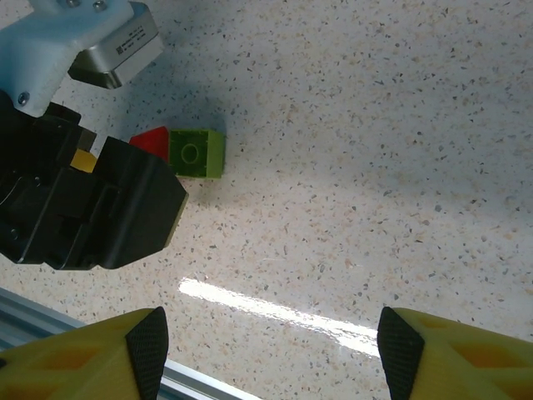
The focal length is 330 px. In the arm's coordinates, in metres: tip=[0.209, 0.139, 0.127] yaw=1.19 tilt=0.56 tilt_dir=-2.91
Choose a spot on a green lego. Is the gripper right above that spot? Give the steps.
Green lego: pixel (195, 150)
Spot straight below the gripper: (336, 255)
Error right in the picture ≈ -0.088 m
Error up in the picture ≈ 0.069 m
Picture right, in the arm's axes = (cos(yaw), sin(yaw)) = (cos(1.19), sin(1.19)) = (0.372, 0.928)
Picture up, in the arm's axes = (-sin(yaw), cos(yaw)) = (-0.928, 0.372)
Move = error right * picture right + error up * picture up = -0.088 * (0.372, 0.928) + 0.069 * (-0.928, 0.372) = (-0.097, -0.056) m
New position = tip + move = (0.209, 0.139) + (-0.097, -0.056) = (0.112, 0.083) m
Distance to move = sqrt((-0.097)^2 + (-0.056)^2) = 0.112 m
Lined up (within 0.02 m)? 0.112 >= 0.02, so no
